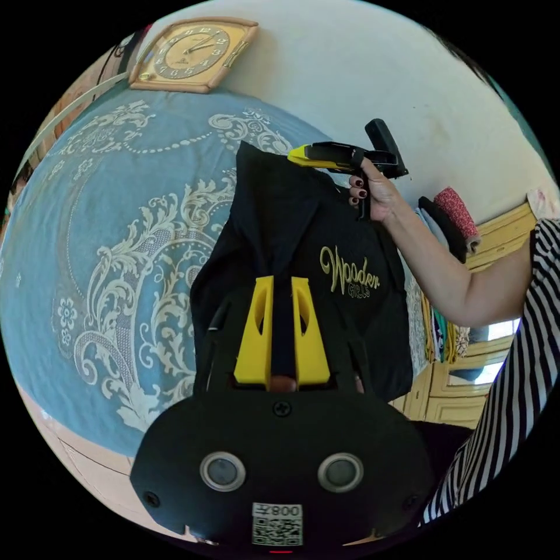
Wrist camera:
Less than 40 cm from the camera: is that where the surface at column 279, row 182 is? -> Yes.
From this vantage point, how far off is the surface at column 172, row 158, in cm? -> 20.8
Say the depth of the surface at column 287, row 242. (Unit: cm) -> 28.5
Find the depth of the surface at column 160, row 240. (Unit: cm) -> 18.1
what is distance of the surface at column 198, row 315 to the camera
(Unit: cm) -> 18.6
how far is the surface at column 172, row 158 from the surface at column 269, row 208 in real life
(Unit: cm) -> 21.9
